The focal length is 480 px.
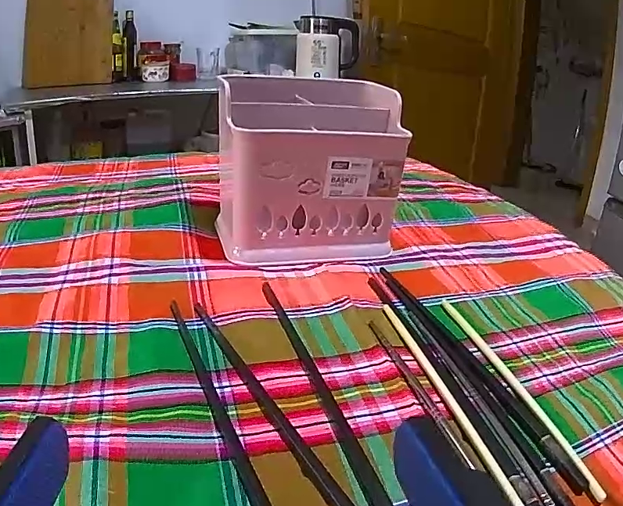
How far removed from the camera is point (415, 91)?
179.6 centimetres

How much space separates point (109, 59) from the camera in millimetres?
1483

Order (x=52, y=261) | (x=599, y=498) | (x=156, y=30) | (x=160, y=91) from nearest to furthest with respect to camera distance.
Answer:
(x=599, y=498) → (x=52, y=261) → (x=160, y=91) → (x=156, y=30)

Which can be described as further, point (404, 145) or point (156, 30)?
point (156, 30)

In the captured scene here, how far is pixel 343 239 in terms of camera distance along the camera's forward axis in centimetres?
40.6

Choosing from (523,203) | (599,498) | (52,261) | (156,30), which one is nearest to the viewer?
(599,498)

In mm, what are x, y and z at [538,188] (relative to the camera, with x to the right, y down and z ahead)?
(1818, -527, 3506)

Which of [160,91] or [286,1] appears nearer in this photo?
[160,91]

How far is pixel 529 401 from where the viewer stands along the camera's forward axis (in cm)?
25.6

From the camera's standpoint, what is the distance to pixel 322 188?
376 mm

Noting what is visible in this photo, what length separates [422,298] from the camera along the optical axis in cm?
36.0

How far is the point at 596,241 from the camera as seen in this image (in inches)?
45.60

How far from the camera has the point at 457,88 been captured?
189.2 centimetres

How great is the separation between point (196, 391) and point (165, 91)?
1226 mm

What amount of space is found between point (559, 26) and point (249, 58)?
3004 mm

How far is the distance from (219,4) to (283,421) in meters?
1.794

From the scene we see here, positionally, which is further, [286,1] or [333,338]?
[286,1]

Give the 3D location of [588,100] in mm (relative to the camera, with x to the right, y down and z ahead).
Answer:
(2484, -1364, 3601)

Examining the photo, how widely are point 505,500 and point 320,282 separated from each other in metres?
0.286

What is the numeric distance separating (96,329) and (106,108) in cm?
147.4

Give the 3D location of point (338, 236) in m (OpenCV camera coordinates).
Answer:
(0.023, -0.014, 0.402)

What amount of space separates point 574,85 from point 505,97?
2157mm

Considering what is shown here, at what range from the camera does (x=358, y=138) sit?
14.28 inches
